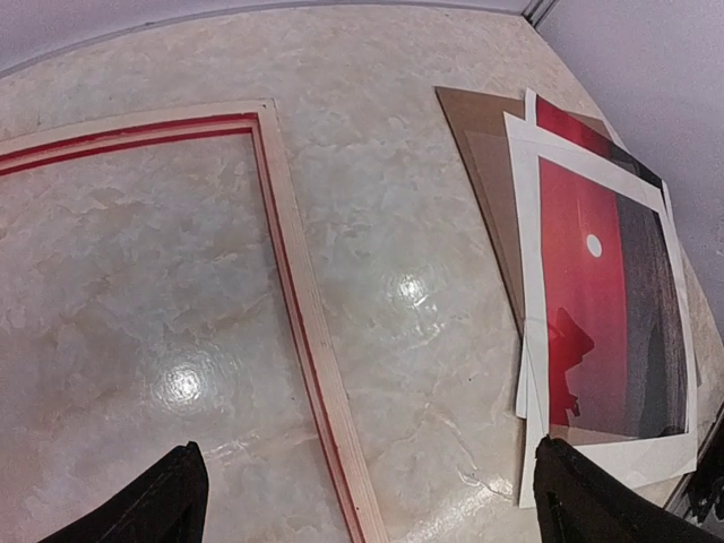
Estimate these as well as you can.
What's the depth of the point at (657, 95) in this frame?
Roughly 47.8cm
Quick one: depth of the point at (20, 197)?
Roughly 23.1cm
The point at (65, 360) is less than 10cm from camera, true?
Nope
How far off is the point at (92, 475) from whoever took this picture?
Roughly 18.9cm
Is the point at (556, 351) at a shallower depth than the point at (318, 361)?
Nope
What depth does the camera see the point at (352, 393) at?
Roughly 26.1cm
